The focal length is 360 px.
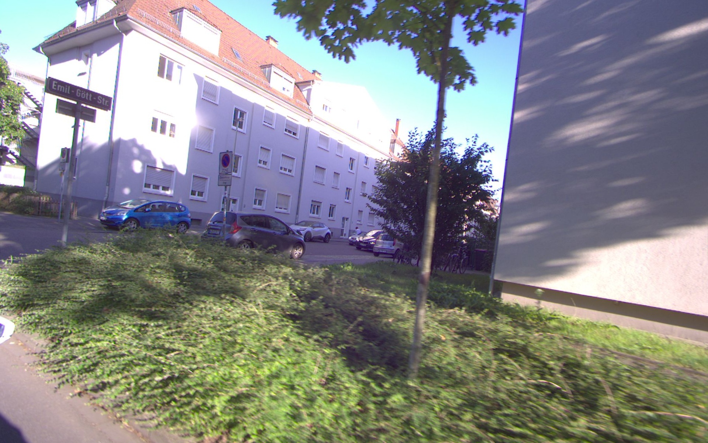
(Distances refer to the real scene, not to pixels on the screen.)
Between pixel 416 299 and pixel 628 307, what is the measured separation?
457cm

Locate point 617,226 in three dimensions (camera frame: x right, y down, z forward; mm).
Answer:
(5618, -109, 7797)

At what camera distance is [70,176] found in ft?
72.0

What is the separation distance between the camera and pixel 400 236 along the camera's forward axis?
13.1m

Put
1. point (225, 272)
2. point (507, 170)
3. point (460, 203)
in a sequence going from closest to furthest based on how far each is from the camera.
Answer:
point (225, 272), point (507, 170), point (460, 203)

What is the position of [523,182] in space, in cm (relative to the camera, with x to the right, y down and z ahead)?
(406, -113, 879)

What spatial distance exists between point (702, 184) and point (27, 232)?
17747 millimetres

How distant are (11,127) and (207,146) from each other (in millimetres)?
14538

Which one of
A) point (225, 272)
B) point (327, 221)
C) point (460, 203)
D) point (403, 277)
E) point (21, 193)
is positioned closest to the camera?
point (225, 272)

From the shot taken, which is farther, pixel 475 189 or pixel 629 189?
pixel 475 189

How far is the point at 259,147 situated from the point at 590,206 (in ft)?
77.3

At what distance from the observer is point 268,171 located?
28.4 meters

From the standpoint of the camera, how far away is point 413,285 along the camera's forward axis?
9017 mm

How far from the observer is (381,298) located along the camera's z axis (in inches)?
299

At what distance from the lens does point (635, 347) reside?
5711mm

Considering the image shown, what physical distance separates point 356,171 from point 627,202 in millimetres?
32605

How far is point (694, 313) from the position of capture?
23.3ft

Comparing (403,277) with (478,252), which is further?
(478,252)

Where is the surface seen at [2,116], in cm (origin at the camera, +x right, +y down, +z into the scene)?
(-2381, -742, 2450)

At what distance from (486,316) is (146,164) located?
20293mm

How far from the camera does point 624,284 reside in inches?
303

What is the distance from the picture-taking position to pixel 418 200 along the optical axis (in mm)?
11720

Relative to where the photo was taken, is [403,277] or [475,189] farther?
[475,189]
